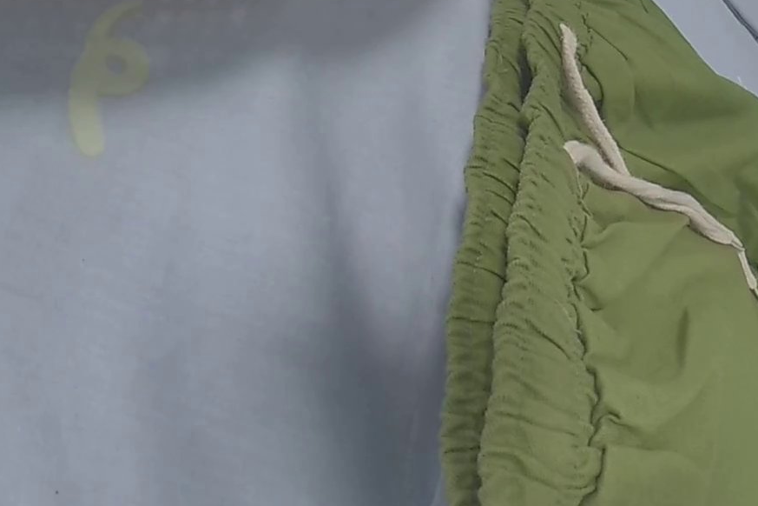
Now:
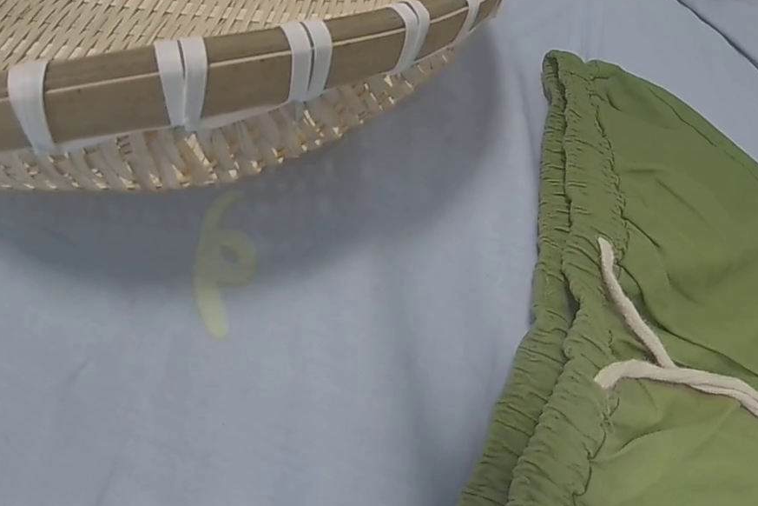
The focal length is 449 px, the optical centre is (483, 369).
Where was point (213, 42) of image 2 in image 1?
moved
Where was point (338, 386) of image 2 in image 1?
[238, 218]
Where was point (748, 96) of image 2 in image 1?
[712, 20]
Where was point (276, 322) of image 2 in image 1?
[165, 140]
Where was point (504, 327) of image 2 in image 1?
[450, 175]
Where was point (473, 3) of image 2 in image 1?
out of view
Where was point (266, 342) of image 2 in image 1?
[149, 162]
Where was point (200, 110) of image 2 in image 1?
out of view
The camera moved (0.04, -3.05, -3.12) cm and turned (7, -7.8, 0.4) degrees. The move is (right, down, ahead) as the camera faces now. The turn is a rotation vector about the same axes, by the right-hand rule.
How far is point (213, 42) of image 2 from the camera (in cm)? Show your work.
In image 1: it moved, so can't triangulate
Estimated depth ≈ 6.2 cm
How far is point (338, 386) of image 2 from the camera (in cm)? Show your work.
In image 1: (238, 218)
Lens distortion: too large to triangulate
Estimated depth ≈ 14.6 cm
